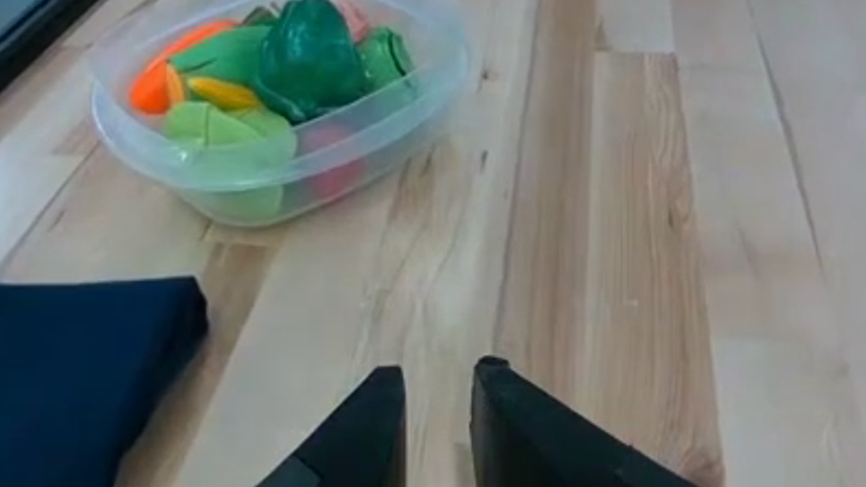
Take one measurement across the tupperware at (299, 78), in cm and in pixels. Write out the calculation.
Real size ~ 18.2 cm
Endpoints: (119, 156), (455, 11)
Apparent size = sqrt((455 - 119)**2 + (156 - 11)**2) = 366 px
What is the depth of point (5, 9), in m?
2.625
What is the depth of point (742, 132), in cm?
33.8
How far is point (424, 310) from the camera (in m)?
0.281
